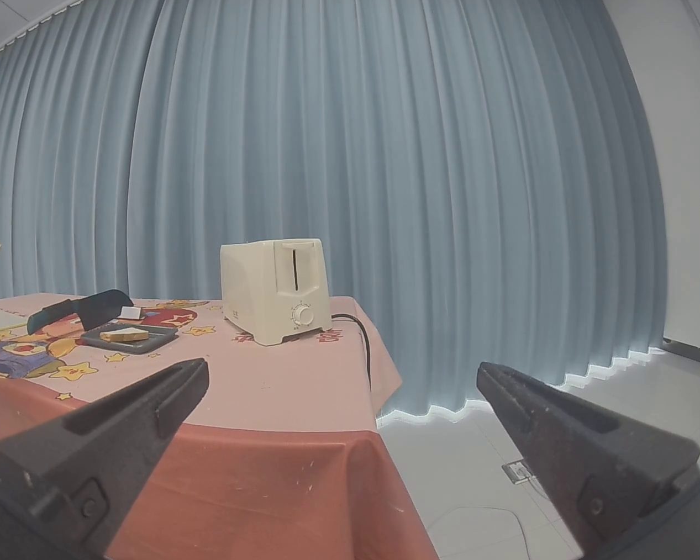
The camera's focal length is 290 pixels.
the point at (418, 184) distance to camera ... 126 cm.
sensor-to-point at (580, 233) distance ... 130 cm.
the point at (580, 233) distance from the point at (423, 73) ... 120 cm.
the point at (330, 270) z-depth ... 128 cm.
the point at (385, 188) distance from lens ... 127 cm.
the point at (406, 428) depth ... 136 cm.
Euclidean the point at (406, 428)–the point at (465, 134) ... 147 cm.
